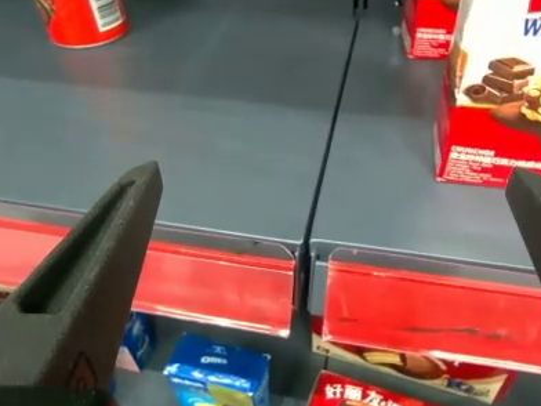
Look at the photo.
How far back from the lens is point (32,211)?
A. 24.8 centimetres
B. 48.6 centimetres
Answer: A
How far back from the lens is point (140,228)?
A. 5.5 centimetres
B. 10.7 centimetres
Answer: B
How far back from the lens is point (3,134)?
A. 29.6 centimetres
B. 59.0 centimetres
C. 41.8 centimetres
D. 21.0 centimetres
Answer: A
How far back from the lens is point (443,180)?
A. 11.1 centimetres
B. 24.7 centimetres
C. 16.6 centimetres
Answer: B
